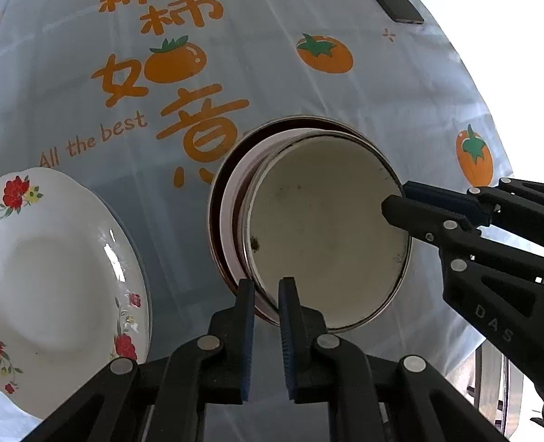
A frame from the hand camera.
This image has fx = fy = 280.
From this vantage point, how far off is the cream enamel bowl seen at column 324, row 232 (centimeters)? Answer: about 18.4 centimeters
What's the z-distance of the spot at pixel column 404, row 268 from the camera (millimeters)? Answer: about 159 millimeters
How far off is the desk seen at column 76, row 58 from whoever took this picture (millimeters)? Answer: about 191 millimeters
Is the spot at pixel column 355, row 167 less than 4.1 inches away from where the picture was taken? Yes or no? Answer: no
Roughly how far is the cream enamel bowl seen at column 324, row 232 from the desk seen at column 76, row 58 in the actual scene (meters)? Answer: about 0.277 meters
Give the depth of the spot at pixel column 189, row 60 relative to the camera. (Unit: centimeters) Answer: about 21.6 centimeters
